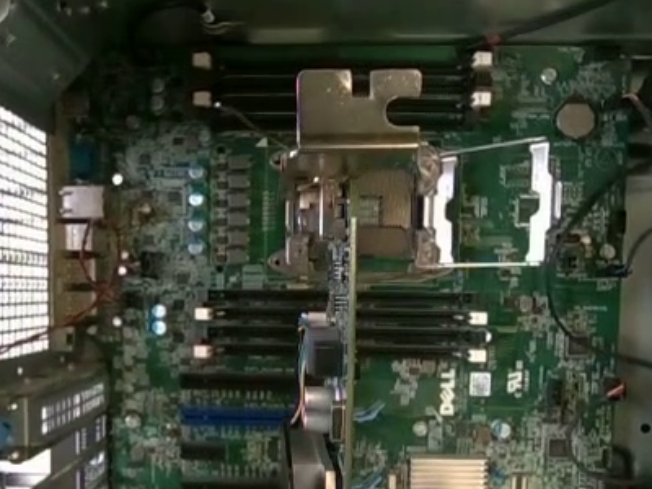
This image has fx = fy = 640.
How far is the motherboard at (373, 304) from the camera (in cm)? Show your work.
Real span ≈ 28.5 cm
Endpoints: (102, 293), (618, 315)
Span in the image = √((618 - 102)² + (315 - 293)²) = 516 px
Distance from the camera = focal length × real span / span in the image = 640 × 28.5 / 516 = 35.3 cm
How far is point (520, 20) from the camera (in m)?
0.32
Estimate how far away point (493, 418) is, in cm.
35.7
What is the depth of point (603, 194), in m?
0.34
